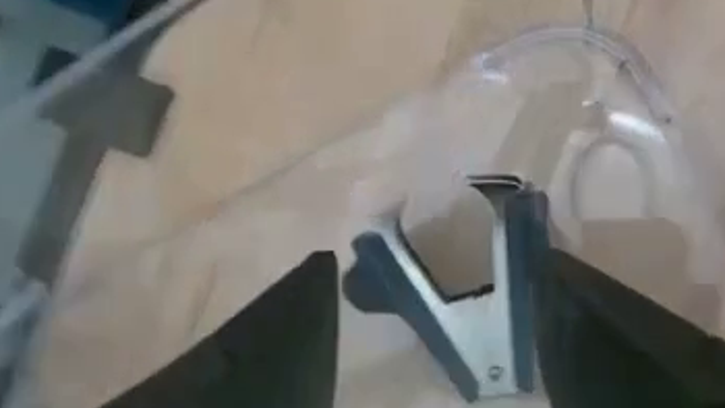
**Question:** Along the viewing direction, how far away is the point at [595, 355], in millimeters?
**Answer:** About 84 mm

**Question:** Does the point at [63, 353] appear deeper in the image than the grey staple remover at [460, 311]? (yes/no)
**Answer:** Yes

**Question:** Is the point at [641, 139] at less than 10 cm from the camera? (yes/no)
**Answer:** No

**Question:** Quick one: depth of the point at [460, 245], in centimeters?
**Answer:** About 19.1 cm

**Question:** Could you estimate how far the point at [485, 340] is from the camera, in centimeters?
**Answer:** About 16.7 cm

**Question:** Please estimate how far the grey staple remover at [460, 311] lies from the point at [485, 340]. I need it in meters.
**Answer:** About 0.009 m

